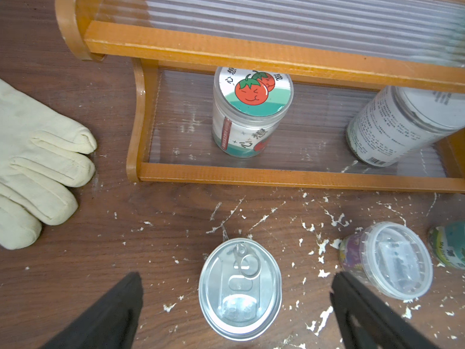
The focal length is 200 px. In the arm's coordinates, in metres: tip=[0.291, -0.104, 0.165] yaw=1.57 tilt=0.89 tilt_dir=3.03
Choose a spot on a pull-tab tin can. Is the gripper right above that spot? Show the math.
Pull-tab tin can: pixel (239, 282)
Going straight down, the gripper lands at: (219, 273)
Error right in the image ≈ 0.019 m
Error up in the image ≈ -0.006 m
Image right, in the arm's axes = (cos(yaw), sin(yaw)) = (cos(1.57), sin(1.57)) = (0.001, 1.000)
Image up, in the arm's axes = (-sin(yaw), cos(yaw)) = (-1.000, 0.001)
Move = error right × image right + error up × image up = 0.019 × (0.001, 1.000) + (-0.006) × (-1.000, 0.001) = (0.006, 0.019) m
Target = tip + move = (0.291, -0.104) + (0.006, 0.019) = (0.297, -0.085) m
Length of the move = √(0.006² + 0.019²) = 0.01992 m
Lined up (within 0.02 m)? 0.01992 < 0.02, so yes
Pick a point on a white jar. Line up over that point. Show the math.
White jar: pixel (253, 95)
Going straight down, the gripper lands at: (219, 273)
Error right in the image ≈ 0.026 m
Error up in the image ≈ 0.152 m
Image right, in the arm's axes = (cos(yaw), sin(yaw)) = (cos(1.57), sin(1.57)) = (0.001, 1.000)
Image up, in the arm's axes = (-sin(yaw), cos(yaw)) = (-1.000, 0.001)
Move = error right × image right + error up × image up = 0.026 × (0.001, 1.000) + 0.152 × (-1.000, 0.001) = (-0.152, 0.026) m
Target = tip + move = (0.291, -0.104) + (-0.152, 0.026) = (0.139, -0.078) m
Length of the move = √((-0.152)² + 0.026²) = 0.154 m
Lined up before the move (within 0.02 m)? 0.154 ≥ 0.02, so no
